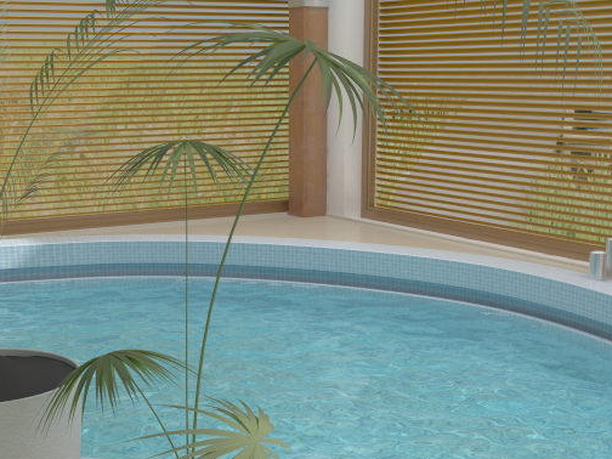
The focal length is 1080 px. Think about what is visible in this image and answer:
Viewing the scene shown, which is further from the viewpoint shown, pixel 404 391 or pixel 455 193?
pixel 455 193

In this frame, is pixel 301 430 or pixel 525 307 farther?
pixel 525 307

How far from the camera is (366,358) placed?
6939 mm

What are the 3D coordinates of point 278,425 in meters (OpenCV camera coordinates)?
(-0.14, 1.03, 5.61)

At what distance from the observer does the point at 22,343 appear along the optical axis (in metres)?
7.26

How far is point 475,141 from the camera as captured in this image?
410 inches

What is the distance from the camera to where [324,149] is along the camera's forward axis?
11648 mm

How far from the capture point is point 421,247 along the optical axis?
383 inches

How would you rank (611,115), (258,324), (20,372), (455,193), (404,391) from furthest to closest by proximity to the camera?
(455,193)
(611,115)
(258,324)
(404,391)
(20,372)

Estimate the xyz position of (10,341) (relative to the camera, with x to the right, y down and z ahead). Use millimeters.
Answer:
(-2038, 773, 7286)

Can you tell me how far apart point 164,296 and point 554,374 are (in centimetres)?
345

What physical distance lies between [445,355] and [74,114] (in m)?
11.5

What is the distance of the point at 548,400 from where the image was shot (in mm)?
6109

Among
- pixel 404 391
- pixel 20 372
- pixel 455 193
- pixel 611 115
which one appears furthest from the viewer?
pixel 455 193

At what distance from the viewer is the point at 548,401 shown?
6.09 metres

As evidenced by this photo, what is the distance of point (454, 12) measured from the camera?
1051cm

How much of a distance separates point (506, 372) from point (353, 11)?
219 inches

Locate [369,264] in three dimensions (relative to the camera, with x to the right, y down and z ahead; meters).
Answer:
(0.53, 0.29, 9.05)

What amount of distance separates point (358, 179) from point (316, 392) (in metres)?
5.56

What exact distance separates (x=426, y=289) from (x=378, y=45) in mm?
3511

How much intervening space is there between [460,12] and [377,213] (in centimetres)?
221

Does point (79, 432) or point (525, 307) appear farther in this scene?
point (525, 307)

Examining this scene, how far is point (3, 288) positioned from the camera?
9.08 meters
